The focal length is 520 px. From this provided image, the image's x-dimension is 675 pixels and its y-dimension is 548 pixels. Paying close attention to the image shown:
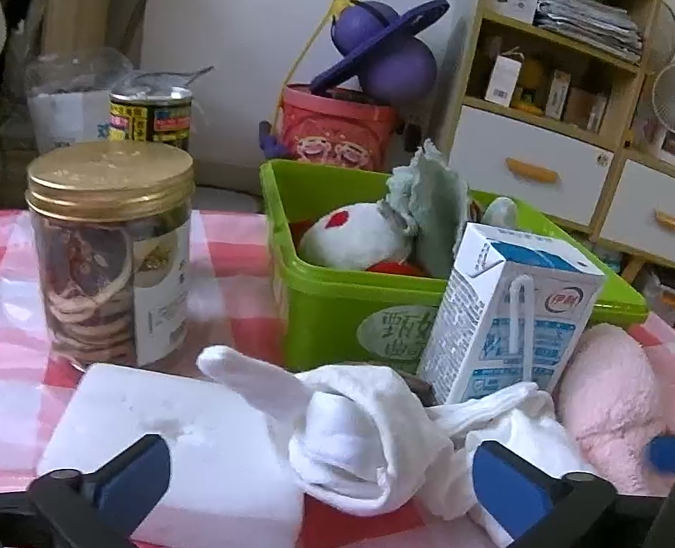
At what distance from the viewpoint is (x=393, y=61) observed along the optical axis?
1006 mm

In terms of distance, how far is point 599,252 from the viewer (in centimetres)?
116.6

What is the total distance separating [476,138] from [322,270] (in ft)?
2.87

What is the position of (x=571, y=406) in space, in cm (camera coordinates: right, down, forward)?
(11.5, 6.2, 23.0)

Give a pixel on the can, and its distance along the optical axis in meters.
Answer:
[150,118], 0.282 meters

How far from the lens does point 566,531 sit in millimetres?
73

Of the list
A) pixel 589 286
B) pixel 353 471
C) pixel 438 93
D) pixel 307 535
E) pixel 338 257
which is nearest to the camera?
pixel 353 471

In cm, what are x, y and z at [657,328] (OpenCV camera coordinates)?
(31.8, 4.6, 44.6)

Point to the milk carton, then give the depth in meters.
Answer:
(512, 318), 0.224 meters

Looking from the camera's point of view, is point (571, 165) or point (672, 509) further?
point (571, 165)

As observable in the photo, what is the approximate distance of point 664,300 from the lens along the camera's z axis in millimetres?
1171

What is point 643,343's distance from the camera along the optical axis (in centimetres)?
40.7

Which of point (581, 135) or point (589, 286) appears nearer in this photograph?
point (589, 286)

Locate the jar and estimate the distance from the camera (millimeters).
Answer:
(110, 255), 213 millimeters

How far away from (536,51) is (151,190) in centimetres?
113.3

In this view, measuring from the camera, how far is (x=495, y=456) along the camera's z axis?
120mm

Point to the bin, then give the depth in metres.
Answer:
[326, 304], 0.261 metres

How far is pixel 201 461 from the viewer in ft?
0.59

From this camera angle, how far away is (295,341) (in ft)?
0.91

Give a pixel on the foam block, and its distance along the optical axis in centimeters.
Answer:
[187,456], 17.9 centimeters

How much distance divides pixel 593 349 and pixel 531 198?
0.90 meters

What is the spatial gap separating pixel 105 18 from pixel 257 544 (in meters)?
1.43
